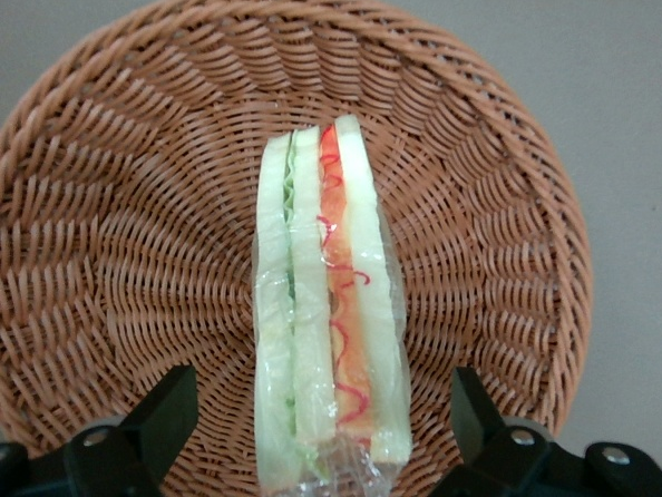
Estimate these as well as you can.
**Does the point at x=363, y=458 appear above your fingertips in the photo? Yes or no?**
No.

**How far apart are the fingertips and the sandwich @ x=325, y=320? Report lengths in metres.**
Straight-line range from the fingertips to the sandwich @ x=325, y=320: 0.03 metres.

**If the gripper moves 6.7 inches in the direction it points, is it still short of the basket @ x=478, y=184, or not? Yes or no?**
no

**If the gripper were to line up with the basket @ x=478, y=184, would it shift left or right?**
From the hand's current position, the basket @ x=478, y=184 is to the right.

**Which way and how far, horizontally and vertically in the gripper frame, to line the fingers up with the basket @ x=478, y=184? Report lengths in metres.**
In the tool frame, pointing the fingers straight at the basket @ x=478, y=184 calls for a shift of 0.07 metres to the right and 0.07 metres up.

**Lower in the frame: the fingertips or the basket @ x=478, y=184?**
The fingertips are lower in the frame.

